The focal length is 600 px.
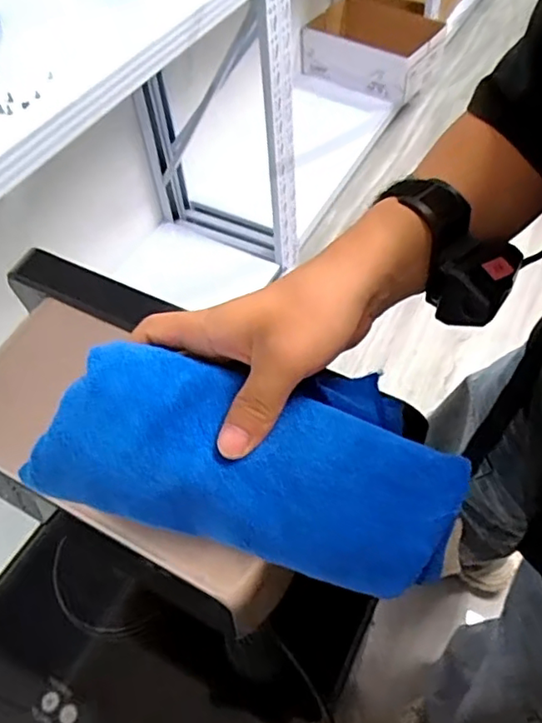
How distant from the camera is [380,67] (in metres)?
2.029

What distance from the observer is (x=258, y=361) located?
28.7 cm

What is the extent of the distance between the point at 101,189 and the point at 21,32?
0.387m

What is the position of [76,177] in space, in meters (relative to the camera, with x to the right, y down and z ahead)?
(-0.438, -0.418, 1.356)

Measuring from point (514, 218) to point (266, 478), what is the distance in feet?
0.809

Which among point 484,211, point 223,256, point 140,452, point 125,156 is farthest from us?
point 223,256

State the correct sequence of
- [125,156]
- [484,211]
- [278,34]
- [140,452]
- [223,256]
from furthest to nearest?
[223,256]
[125,156]
[278,34]
[484,211]
[140,452]

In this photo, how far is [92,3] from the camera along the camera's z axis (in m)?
1.162

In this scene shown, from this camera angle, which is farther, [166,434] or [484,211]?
[484,211]

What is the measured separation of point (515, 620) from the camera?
645 millimetres

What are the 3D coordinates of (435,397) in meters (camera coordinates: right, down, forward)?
(0.416, 0.088, 1.519)

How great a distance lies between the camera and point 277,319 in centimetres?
29.0

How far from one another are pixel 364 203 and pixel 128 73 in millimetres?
1249

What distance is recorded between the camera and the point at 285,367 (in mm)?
284

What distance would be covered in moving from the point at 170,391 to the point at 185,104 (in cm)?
130.3

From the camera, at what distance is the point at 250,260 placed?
1.680m

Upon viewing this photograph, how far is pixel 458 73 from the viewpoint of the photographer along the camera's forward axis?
2.484 metres

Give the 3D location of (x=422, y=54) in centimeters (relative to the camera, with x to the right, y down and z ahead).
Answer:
(52.8, -106.6, 199.4)

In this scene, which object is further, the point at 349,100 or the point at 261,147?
the point at 349,100

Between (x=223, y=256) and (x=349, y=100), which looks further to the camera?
(x=349, y=100)

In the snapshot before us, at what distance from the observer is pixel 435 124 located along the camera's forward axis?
89.58 inches

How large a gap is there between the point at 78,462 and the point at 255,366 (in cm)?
9.2

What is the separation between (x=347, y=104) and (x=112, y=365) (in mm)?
1966
